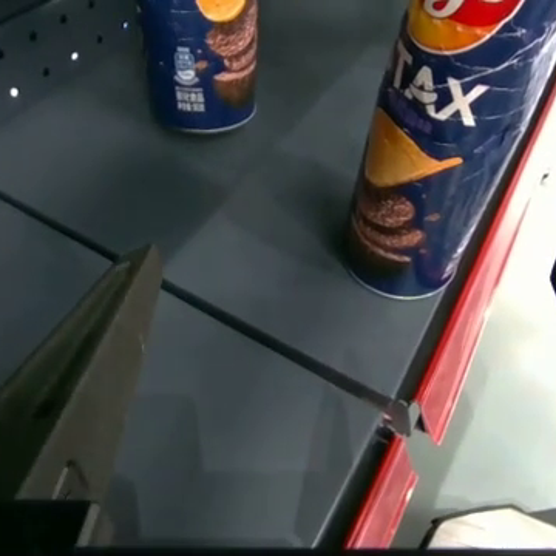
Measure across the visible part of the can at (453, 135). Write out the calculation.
Real size ≈ 5.7 cm
Endpoints: (377, 103), (509, 160)
Size in pixels = √((509 - 377)² + (160 - 103)²) = 144 px
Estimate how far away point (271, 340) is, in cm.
24.2
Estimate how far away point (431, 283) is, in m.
0.260
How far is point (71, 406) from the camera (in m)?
0.078
